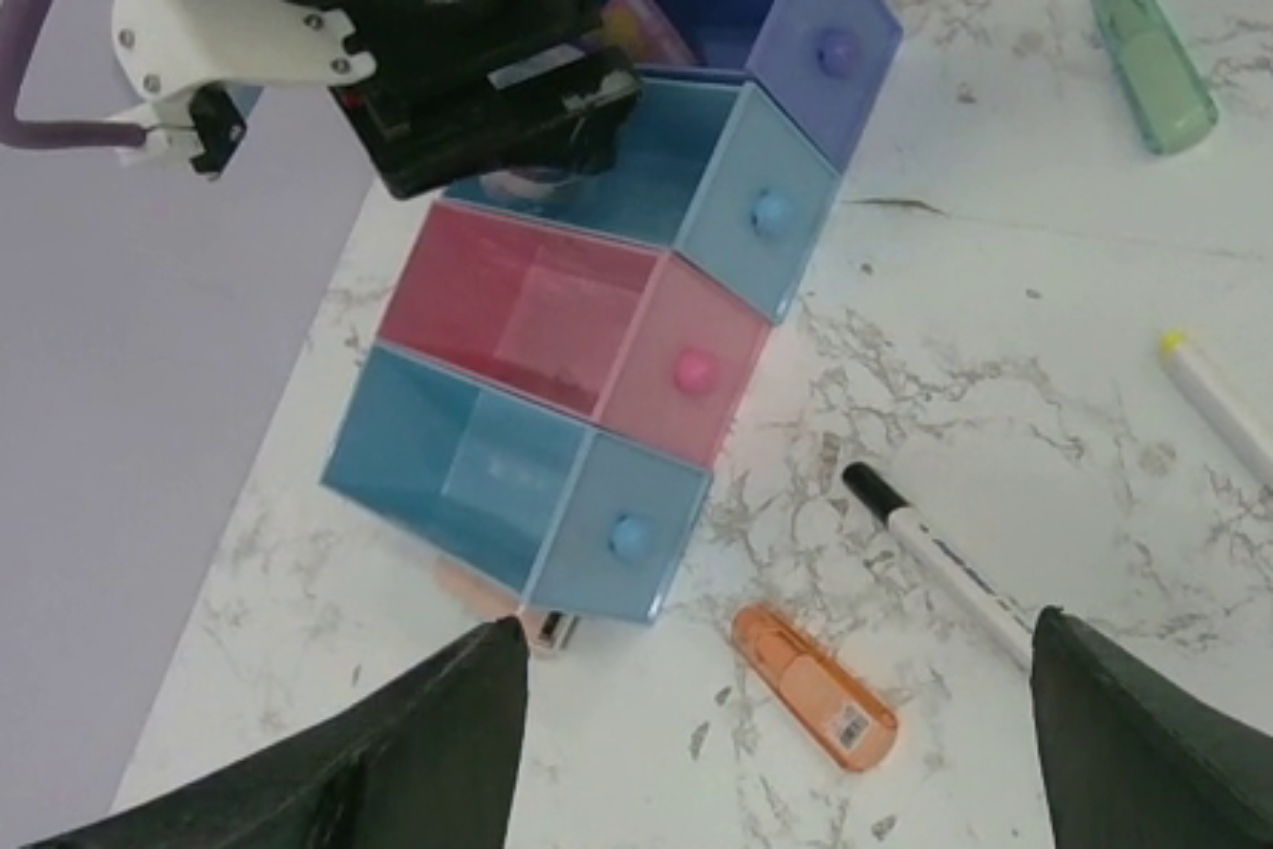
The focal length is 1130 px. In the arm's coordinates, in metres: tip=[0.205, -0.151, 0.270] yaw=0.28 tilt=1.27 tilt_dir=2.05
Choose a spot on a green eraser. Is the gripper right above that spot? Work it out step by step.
Green eraser: pixel (1176, 110)
Going straight down, the gripper lands at: (1234, 782)
Error right in the picture ≈ 0.015 m (measured parallel to the ground, though from here the point appears left of the landing spot)
Error up in the picture ≈ 0.238 m
Picture right, in the arm's axes = (cos(yaw), sin(yaw)) = (cos(0.28), sin(0.28)) = (0.961, 0.276)
Picture up, in the arm's axes = (-sin(yaw), cos(yaw)) = (-0.276, 0.961)
Move = error right × picture right + error up × picture up = 0.015 × (0.961, 0.276) + 0.238 × (-0.276, 0.961) = (-0.051, 0.233) m
Target = tip + move = (0.205, -0.151) + (-0.051, 0.233) = (0.154, 0.082) m
Distance to move = √((-0.051)² + 0.233²) = 0.239 m
Lined up (within 0.02 m)? 0.239 ≥ 0.02, so no
